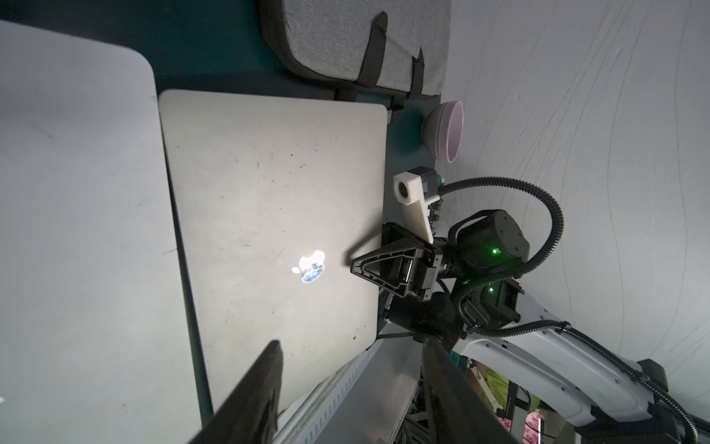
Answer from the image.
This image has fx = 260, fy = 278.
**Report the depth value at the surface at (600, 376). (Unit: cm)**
34.1 cm

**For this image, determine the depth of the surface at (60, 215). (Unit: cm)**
12.7 cm

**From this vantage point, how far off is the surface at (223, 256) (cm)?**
20.5 cm

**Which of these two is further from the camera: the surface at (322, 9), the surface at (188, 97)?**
the surface at (322, 9)

